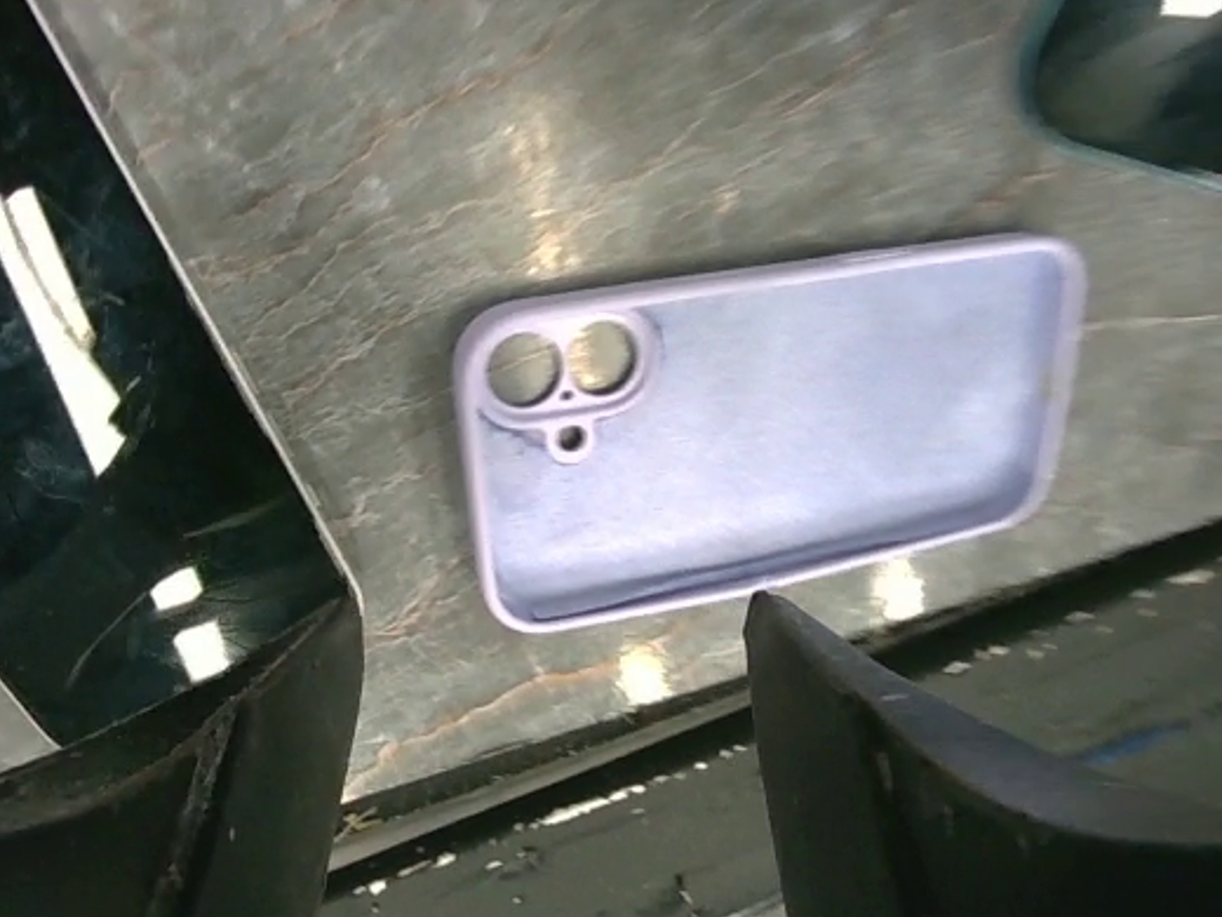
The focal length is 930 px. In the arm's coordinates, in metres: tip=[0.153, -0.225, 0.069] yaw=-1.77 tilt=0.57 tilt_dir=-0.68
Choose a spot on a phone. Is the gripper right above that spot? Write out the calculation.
Phone: at (19, 396)
Where the gripper would land: (475, 492)
Gap right in the picture ~ -0.084 m
Gap up in the picture ~ 0.031 m
Picture right, in the arm's axes = (cos(yaw), sin(yaw)) = (cos(-1.77), sin(-1.77)) = (-0.198, -0.980)
Picture up, in the arm's axes = (-sin(yaw), cos(yaw)) = (0.980, -0.198)
Move = gap right * picture right + gap up * picture up = -0.084 * (-0.198, -0.980) + 0.031 * (0.980, -0.198) = (0.047, 0.076) m
New position = tip + move = (0.153, -0.225) + (0.047, 0.076) = (0.200, -0.149) m
Length of the move = sqrt(0.047**2 + 0.076**2) = 0.089 m
Lined up (within 0.02 m)? 0.089 >= 0.02, so no
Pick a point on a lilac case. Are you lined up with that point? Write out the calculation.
Lilac case: at (814, 419)
Where the gripper would land: (475, 492)
Gap right in the picture ~ 0.085 m
Gap up in the picture ~ 0.009 m
Picture right, in the arm's axes = (cos(yaw), sin(yaw)) = (cos(-1.77), sin(-1.77)) = (-0.198, -0.980)
Picture up, in the arm's axes = (-sin(yaw), cos(yaw)) = (0.980, -0.198)
Move = gap right * picture right + gap up * picture up = 0.085 * (-0.198, -0.980) + 0.009 * (0.980, -0.198) = (-0.008, -0.085) m
New position = tip + move = (0.153, -0.225) + (-0.008, -0.085) = (0.145, -0.310) m
Length of the move = sqrt((-0.008)**2 + (-0.085)**2) = 0.085 m
Lined up (within 0.02 m)? 0.085 >= 0.02, so no
